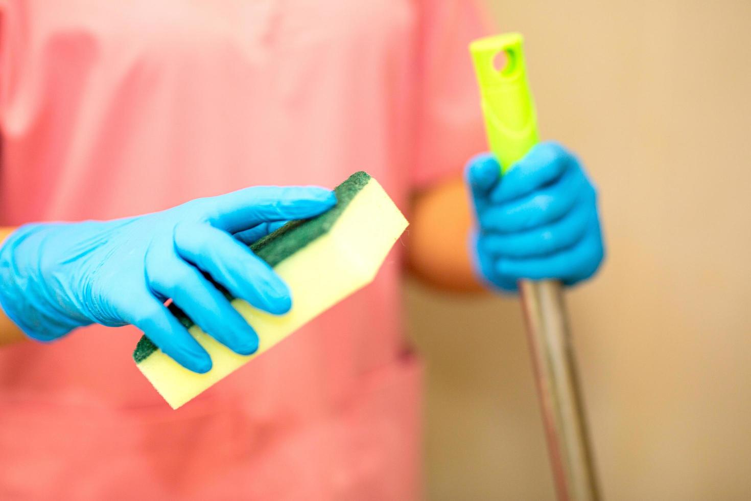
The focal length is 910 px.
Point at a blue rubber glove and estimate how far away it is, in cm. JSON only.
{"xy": [535, 218], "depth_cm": 59.3}
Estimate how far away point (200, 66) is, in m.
0.561
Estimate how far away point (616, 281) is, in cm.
83.7
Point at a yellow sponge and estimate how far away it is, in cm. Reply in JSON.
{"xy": [307, 275], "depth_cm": 41.9}
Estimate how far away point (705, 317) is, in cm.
83.6
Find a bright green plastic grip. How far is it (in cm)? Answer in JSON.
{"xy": [506, 97], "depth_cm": 51.8}
